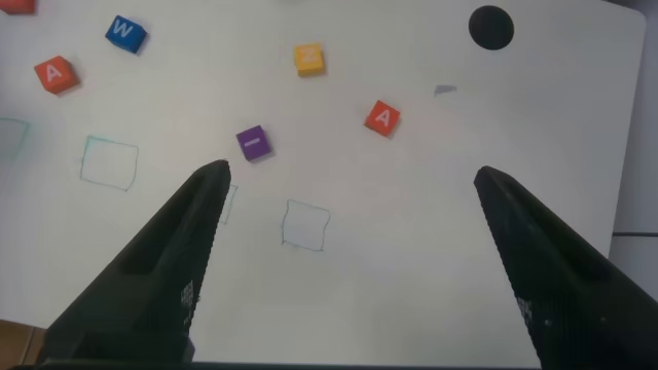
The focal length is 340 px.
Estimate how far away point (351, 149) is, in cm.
39.0
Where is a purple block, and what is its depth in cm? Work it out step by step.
Location: (254, 145)
Opposite edges: (248, 130), (259, 157)
Span in the image = √((259 - 248)² + (157 - 130)²) = 29 px
True span ≈ 3.1 cm
Distance = focal length × true span / span in the image = 340 × 3.1 / 29 = 36.3 cm
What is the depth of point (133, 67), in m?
0.380
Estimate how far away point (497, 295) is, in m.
0.386
